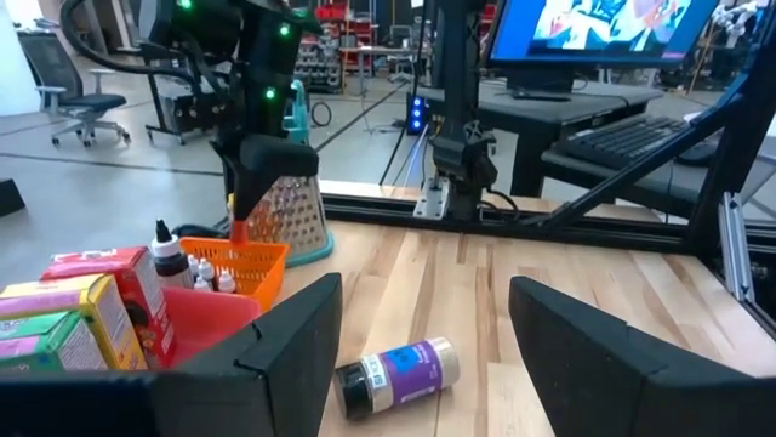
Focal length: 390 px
The longest side of the purple-labelled jar is approximately 4.3 inches.
The width across the purple-labelled jar works out to 1.8 inches.
In camera coordinates, the purple-labelled jar has a depth of 13.5 inches.
